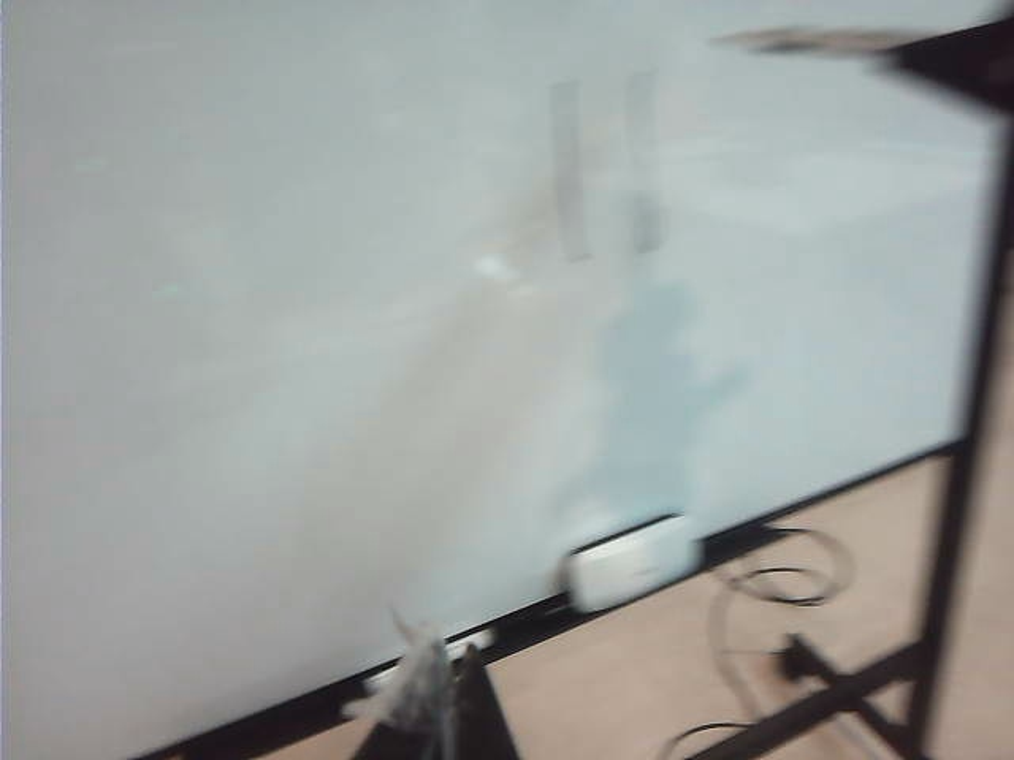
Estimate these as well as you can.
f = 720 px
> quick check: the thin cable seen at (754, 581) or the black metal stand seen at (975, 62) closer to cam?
black metal stand
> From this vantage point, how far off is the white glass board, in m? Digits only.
0.496
